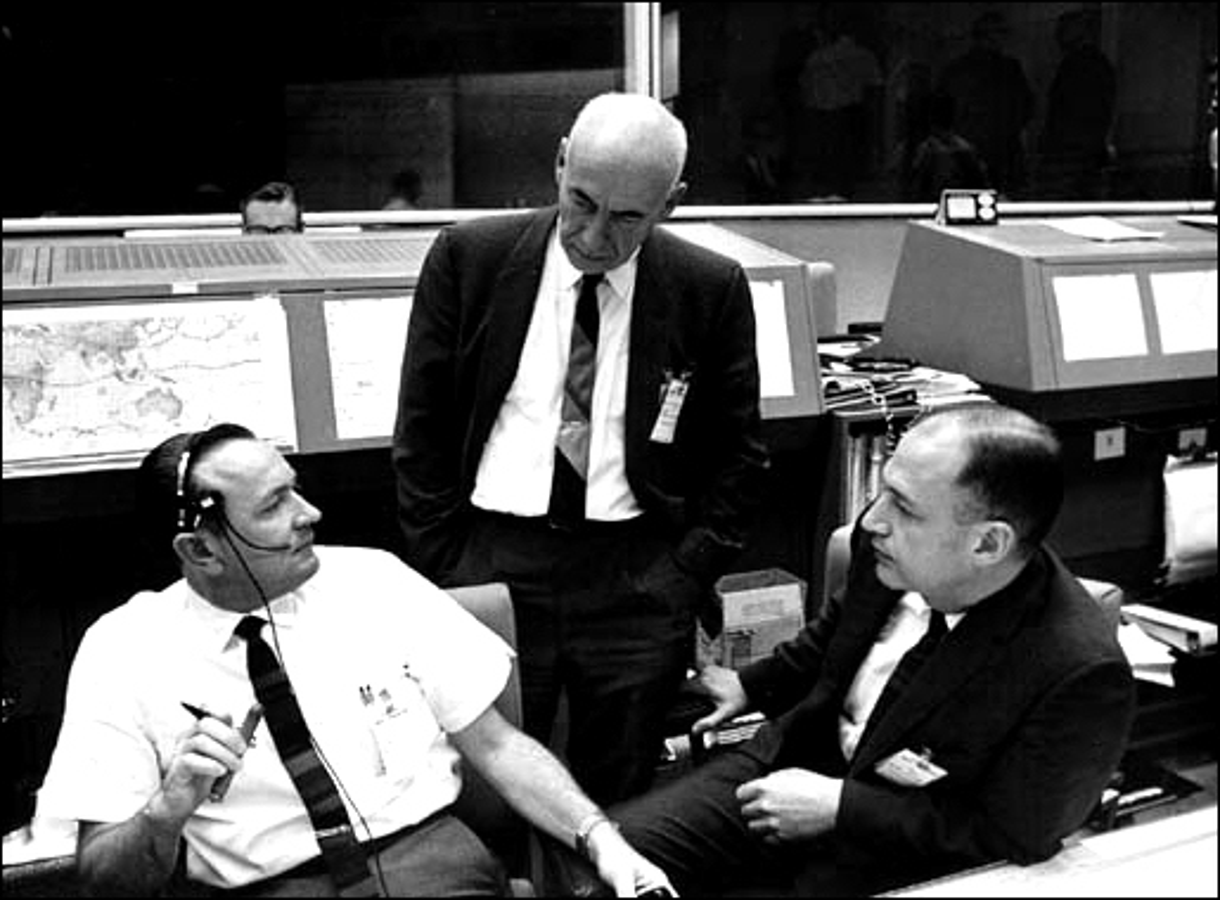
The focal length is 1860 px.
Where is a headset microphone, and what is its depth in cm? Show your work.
Pixel: (233, 531)
Endpoints: (200, 498), (280, 553)
Apparent span = sqrt((280 - 200)^2 + (553 - 498)^2) = 97 px
Real span: about 11.6 cm
Distance = focal length * real span / apparent span = 1860 * 11.6 / 97 = 222.4 cm
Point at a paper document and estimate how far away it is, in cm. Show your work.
Pixel: (1102, 228)
Endpoints: (1048, 221), (1159, 235)
Apparent span = sqrt((1159 - 1048)^2 + (235 - 221)^2) = 112 px
Real span: about 21.4 cm
Distance = focal length * real span / apparent span = 1860 * 21.4 / 112 = 355.4 cm
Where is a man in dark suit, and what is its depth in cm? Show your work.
Pixel: (631, 432)
Endpoints: (583, 110), (602, 801)
Apparent span = sqrt((602 - 583)^2 + (801 - 110)^2) = 691 px
Real span: about 98.1 cm
Distance = focal length * real span / apparent span = 1860 * 98.1 / 691 = 264.1 cm
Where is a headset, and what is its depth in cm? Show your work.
Pixel: (207, 503)
Endpoints: (178, 455), (268, 553)
Apparent span = sqrt((268 - 178)^2 + (553 - 455)^2) = 133 px
Real span: about 15.8 cm
Distance = focal length * real span / apparent span = 1860 * 15.8 / 133 = 221.0 cm
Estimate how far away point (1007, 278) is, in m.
3.258
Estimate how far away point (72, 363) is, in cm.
260.8
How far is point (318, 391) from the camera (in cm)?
287.1
